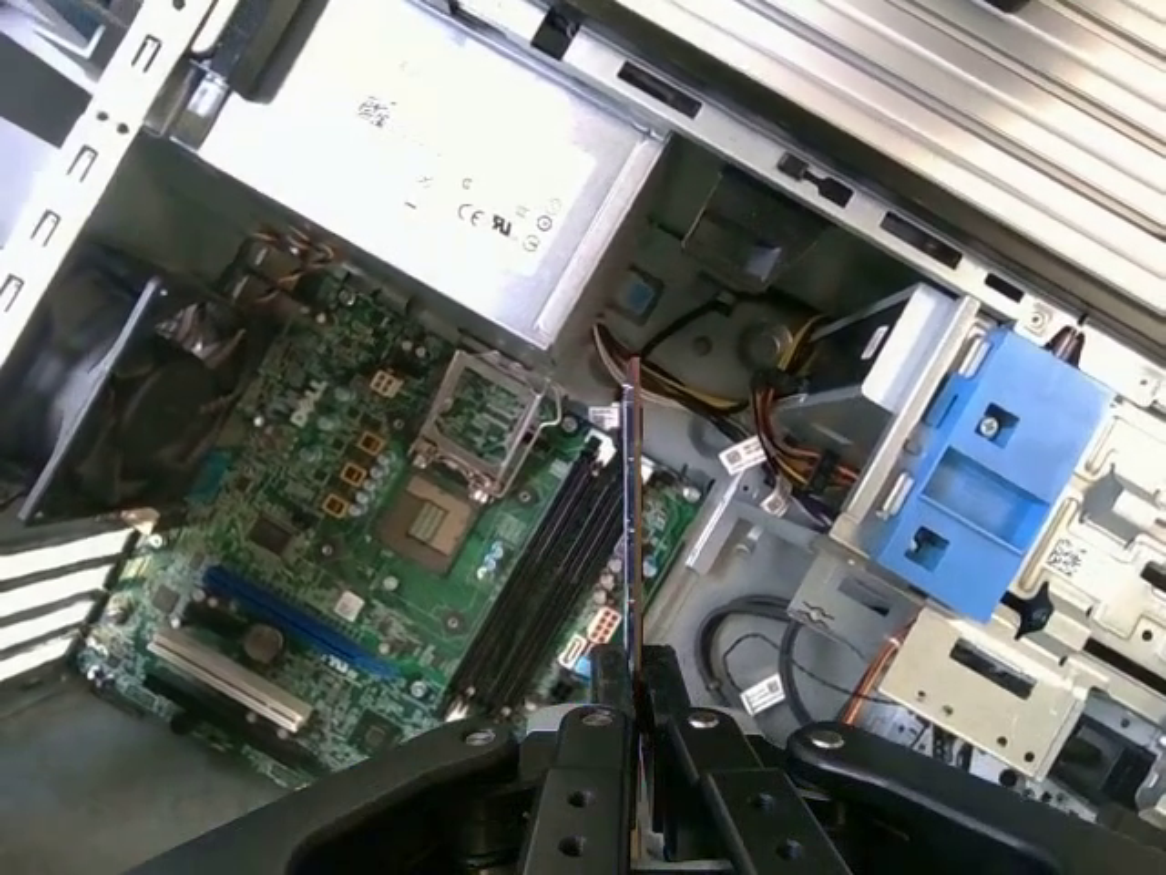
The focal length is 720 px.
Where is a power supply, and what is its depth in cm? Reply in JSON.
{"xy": [439, 164], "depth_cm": 22.7}
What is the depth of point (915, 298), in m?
0.226
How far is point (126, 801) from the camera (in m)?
0.317
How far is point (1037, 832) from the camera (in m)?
0.083
